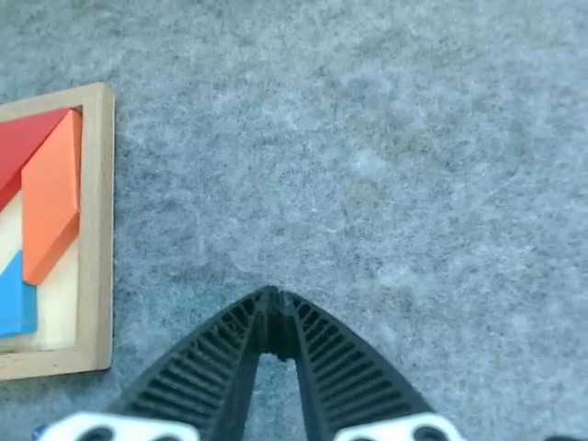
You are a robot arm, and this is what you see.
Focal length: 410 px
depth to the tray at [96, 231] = 16.2 centimetres.
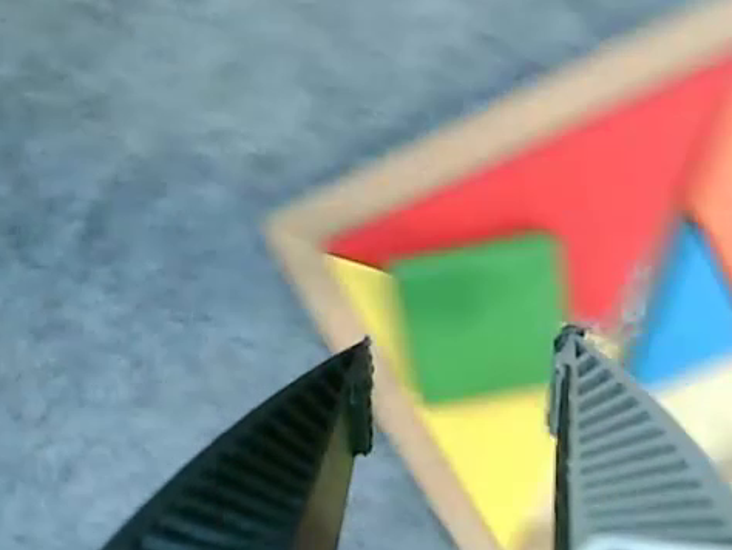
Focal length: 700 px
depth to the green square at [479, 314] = 14.5 centimetres.
